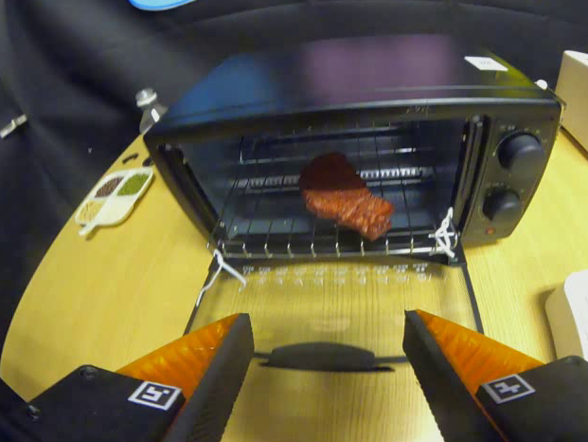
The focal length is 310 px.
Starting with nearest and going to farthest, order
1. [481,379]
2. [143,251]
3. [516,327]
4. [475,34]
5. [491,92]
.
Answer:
[481,379] < [491,92] < [516,327] < [143,251] < [475,34]

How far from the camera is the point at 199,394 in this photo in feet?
0.269

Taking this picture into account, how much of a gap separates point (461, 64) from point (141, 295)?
442mm

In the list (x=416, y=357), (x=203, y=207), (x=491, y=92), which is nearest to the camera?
(x=416, y=357)

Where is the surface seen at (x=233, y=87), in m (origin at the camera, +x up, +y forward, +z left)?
(0.132, 0.246, 0.056)

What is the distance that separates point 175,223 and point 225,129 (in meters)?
0.257

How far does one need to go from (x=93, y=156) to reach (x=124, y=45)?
0.375m

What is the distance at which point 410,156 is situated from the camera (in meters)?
0.345

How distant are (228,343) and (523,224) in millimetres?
335

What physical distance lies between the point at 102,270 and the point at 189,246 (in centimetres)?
15.9

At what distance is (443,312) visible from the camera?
0.800ft

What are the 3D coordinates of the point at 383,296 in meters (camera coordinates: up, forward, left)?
(-0.082, 0.274, -0.081)

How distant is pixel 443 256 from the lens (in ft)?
0.855

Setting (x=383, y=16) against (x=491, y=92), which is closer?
(x=491, y=92)

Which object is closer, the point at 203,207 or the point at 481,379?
the point at 481,379

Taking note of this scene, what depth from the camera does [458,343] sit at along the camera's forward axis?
10.2cm

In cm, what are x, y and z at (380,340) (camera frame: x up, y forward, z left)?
(-12.1, 24.6, -7.2)

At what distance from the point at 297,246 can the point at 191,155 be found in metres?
0.137

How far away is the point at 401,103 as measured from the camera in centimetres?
17.2

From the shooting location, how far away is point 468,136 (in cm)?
18.6

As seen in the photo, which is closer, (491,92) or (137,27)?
(491,92)

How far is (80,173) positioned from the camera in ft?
2.508

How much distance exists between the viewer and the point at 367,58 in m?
0.239
